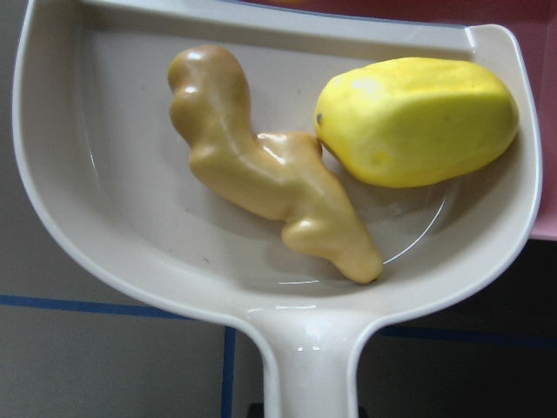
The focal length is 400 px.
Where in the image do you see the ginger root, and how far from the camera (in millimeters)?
(271, 165), 181 millimeters

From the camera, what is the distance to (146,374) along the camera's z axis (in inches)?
15.14

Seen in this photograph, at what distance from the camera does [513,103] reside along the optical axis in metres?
0.190

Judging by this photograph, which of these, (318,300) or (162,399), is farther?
(162,399)

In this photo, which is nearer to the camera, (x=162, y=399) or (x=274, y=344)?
(x=274, y=344)

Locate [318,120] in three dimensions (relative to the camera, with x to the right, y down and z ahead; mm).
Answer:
(19, -44, 197)

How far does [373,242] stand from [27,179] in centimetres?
15.1

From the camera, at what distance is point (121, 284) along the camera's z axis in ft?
0.491

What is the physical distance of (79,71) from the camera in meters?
0.198

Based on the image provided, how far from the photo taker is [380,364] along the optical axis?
37.1 cm

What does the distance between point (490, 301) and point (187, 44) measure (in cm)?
32.7

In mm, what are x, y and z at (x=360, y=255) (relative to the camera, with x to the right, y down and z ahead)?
(38, 20, 186)

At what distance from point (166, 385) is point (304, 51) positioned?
12.78 inches

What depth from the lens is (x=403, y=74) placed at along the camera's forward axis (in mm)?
185

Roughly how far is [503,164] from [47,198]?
0.684ft

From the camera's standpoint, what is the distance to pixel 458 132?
18.3 cm

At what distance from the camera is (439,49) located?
220 mm

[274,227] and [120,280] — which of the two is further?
[274,227]

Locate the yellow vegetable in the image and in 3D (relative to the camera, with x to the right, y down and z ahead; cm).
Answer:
(418,121), at (6.2, -4.0, 17.9)
